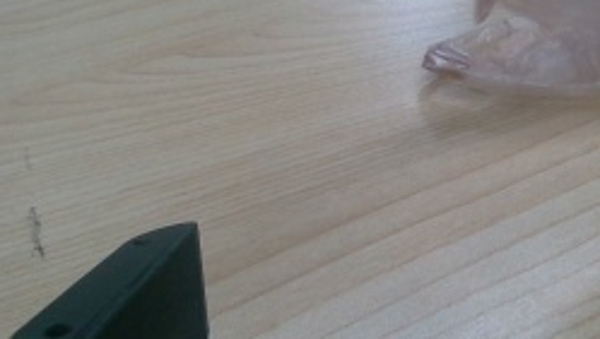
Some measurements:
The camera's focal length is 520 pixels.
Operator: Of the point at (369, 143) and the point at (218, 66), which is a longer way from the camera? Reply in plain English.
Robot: Measured from the camera, the farther of the point at (369, 143) and the point at (218, 66) is the point at (218, 66).
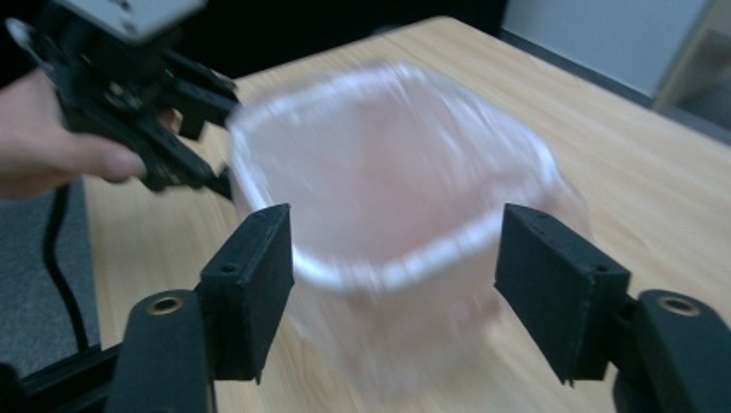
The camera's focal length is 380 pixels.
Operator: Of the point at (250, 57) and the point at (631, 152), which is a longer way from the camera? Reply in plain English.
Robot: Measured from the camera, the farther of the point at (250, 57) and the point at (631, 152) is the point at (250, 57).
